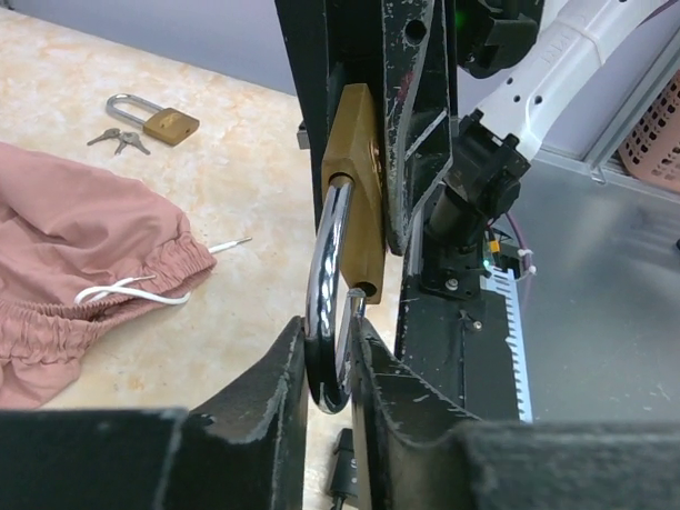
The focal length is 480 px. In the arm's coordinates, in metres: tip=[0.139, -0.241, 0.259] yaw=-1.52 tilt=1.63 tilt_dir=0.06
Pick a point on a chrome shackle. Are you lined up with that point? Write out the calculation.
Chrome shackle: pixel (327, 267)
Where the gripper would land if lowered vertically: (330, 328)
Error right in the picture: about -0.006 m
Error up in the picture: about -0.001 m
Picture right, in the arm's axes = (cos(yaw), sin(yaw)) = (cos(-1.52), sin(-1.52)) = (0.051, -0.999)
Picture up, in the arm's axes = (-sin(yaw), cos(yaw)) = (0.999, 0.051)
Move = error right * picture right + error up * picture up = -0.006 * (0.051, -0.999) + (-0.001) * (0.999, 0.051) = (-0.001, 0.006) m
Target = tip + move = (0.139, -0.241) + (-0.001, 0.006) = (0.138, -0.235) m
Distance to move = sqrt((-0.001)^2 + 0.006^2) = 0.006 m
Lined up (within 0.02 m)? 0.006 < 0.02, so yes
